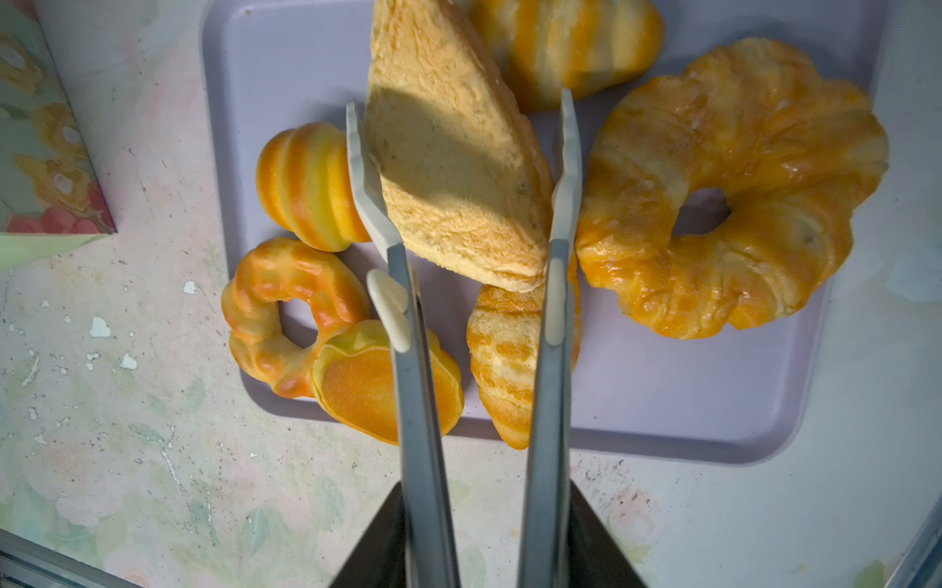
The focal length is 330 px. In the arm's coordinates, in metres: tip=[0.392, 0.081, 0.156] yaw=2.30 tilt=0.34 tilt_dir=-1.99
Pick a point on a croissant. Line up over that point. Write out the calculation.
Croissant: at (509, 356)
Where the gripper would land: (500, 374)
Gap right in the image ≈ 0.006 m
Gap up in the image ≈ 0.011 m
Image right, in the arm's axes = (cos(yaw), sin(yaw)) = (cos(2.30), sin(2.30)) = (-0.666, 0.746)
Image up, in the arm's axes = (-sin(yaw), cos(yaw)) = (-0.746, -0.666)
Move = gap right × image right + gap up × image up = 0.006 × (-0.666, 0.746) + 0.011 × (-0.746, -0.666) = (-0.012, -0.003) m
New position = tip + move = (0.392, 0.081) + (-0.012, -0.003) = (0.380, 0.078) m
Distance to move = √((-0.012)² + (-0.003)²) = 0.012 m
Already lined up (within 0.02 m)? 0.012 < 0.02, so yes
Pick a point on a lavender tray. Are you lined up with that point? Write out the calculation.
Lavender tray: at (688, 398)
Where the gripper would land: (500, 374)
Gap right in the image ≈ 0.121 m
Gap up in the image ≈ -0.025 m
Image right, in the arm's axes = (cos(yaw), sin(yaw)) = (cos(2.30), sin(2.30)) = (-0.666, 0.746)
Image up, in the arm's axes = (-sin(yaw), cos(yaw)) = (-0.746, -0.666)
Move = gap right × image right + gap up × image up = 0.121 × (-0.666, 0.746) + (-0.025) × (-0.746, -0.666) = (-0.062, 0.107) m
New position = tip + move = (0.392, 0.081) + (-0.062, 0.107) = (0.330, 0.188) m
Distance to move = √((-0.062)² + 0.107²) = 0.124 m
Lined up (within 0.02 m)? 0.124 ≥ 0.02, so no
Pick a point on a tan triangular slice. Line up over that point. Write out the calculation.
Tan triangular slice: at (459, 172)
Where the gripper would land: (500, 374)
Gap right in the image ≈ -0.015 m
Gap up in the image ≈ 0.096 m
Image right, in the arm's axes = (cos(yaw), sin(yaw)) = (cos(2.30), sin(2.30)) = (-0.666, 0.746)
Image up, in the arm's axes = (-sin(yaw), cos(yaw)) = (-0.746, -0.666)
Move = gap right × image right + gap up × image up = -0.015 × (-0.666, 0.746) + 0.096 × (-0.746, -0.666) = (-0.062, -0.075) m
New position = tip + move = (0.392, 0.081) + (-0.062, -0.075) = (0.330, 0.006) m
Distance to move = √((-0.062)² + (-0.075)²) = 0.097 m
Already lined up (within 0.02 m)? 0.097 ≥ 0.02, so no
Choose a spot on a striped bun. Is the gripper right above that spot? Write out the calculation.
Striped bun: at (300, 182)
Where the gripper would land: (500, 374)
Gap right in the image ≈ -0.111 m
Gap up in the image ≈ 0.101 m
Image right, in the arm's axes = (cos(yaw), sin(yaw)) = (cos(2.30), sin(2.30)) = (-0.666, 0.746)
Image up, in the arm's axes = (-sin(yaw), cos(yaw)) = (-0.746, -0.666)
Move = gap right × image right + gap up × image up = -0.111 × (-0.666, 0.746) + 0.101 × (-0.746, -0.666) = (-0.001, -0.150) m
New position = tip + move = (0.392, 0.081) + (-0.001, -0.150) = (0.391, -0.069) m
Distance to move = √((-0.001)² + (-0.150)²) = 0.150 m
Lined up (within 0.02 m)? 0.150 ≥ 0.02, so no
